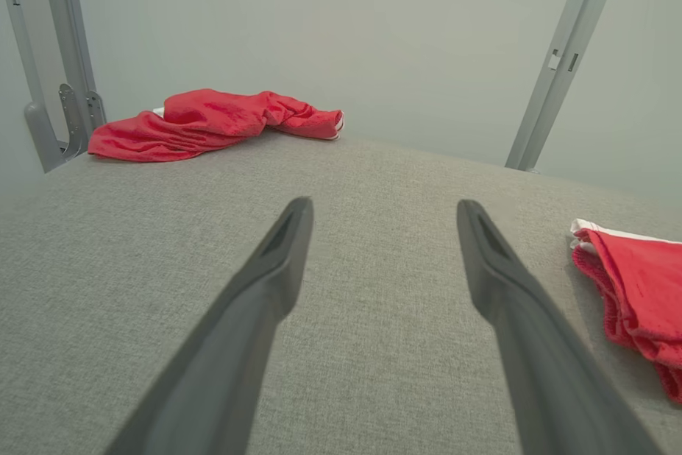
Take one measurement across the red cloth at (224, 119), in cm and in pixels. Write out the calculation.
Actual size ≈ 26.0 cm
Edges: (91, 137), (313, 108)
Size in the image = √((313 - 91)² + (137 - 108)²) = 224 px
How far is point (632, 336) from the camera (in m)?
0.217
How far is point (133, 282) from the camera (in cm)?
23.5
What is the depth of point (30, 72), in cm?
66.2
